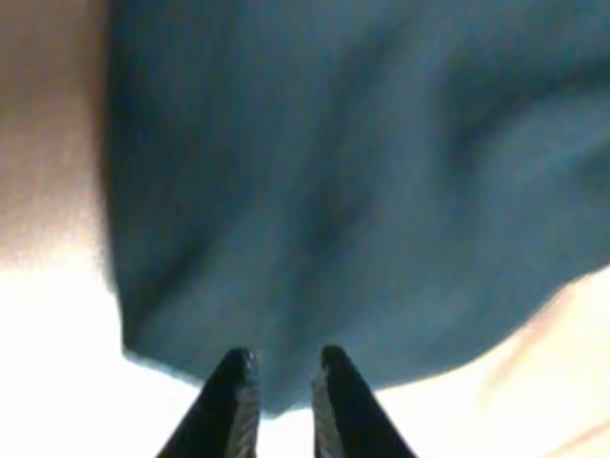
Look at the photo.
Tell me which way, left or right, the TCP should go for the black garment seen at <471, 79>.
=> right
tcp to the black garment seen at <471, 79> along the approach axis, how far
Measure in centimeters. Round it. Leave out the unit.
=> 12
